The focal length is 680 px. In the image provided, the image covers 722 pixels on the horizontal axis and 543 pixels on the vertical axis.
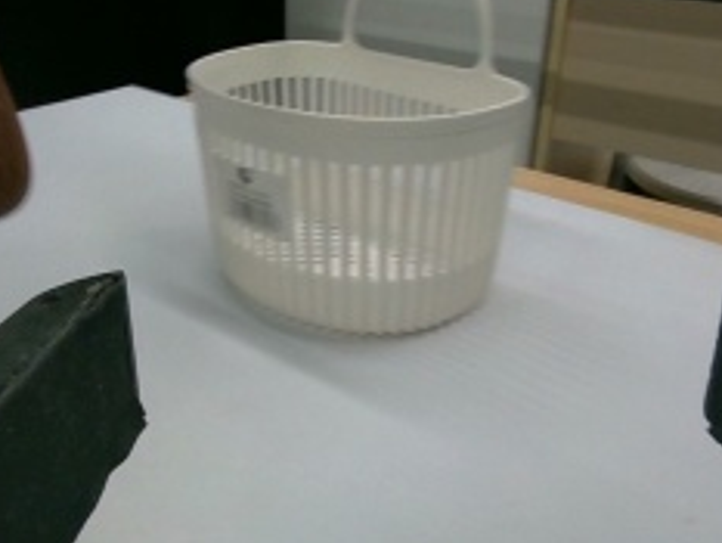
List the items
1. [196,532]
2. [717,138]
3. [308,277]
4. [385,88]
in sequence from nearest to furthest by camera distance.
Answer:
[196,532] < [308,277] < [385,88] < [717,138]

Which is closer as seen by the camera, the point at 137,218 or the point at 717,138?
the point at 137,218

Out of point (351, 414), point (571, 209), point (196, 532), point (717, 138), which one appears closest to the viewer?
point (196, 532)

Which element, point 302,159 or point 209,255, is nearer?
point 302,159

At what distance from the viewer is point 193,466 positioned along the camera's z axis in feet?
0.756

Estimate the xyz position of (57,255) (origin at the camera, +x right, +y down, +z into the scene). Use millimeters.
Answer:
(-163, -8, 361)

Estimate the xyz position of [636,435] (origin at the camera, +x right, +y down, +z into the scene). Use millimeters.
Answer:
(102, 61, 248)

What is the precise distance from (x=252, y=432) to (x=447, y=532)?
0.079 meters

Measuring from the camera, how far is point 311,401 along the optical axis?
26.1 centimetres

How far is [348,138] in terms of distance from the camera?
250mm

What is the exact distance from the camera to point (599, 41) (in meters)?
1.374

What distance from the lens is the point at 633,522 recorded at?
21.2 centimetres

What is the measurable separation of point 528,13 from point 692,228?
109.1cm

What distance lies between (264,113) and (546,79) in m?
1.327

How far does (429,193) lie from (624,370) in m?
0.112

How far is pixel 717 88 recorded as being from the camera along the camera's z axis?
1.282 meters

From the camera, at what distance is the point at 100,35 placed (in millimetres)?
1129

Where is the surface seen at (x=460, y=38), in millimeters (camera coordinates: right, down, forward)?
(226, -529, 1521)

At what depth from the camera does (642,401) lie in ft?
0.870

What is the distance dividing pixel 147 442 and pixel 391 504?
90 mm

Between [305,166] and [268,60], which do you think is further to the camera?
[268,60]

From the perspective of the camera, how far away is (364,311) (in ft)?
0.952

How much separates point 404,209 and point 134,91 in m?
0.490
